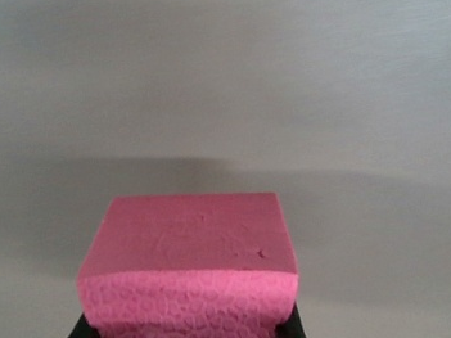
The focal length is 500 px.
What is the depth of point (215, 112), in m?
0.235
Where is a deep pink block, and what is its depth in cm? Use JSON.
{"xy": [186, 283], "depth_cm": 12.9}
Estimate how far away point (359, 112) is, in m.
0.232
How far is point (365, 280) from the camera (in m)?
0.251
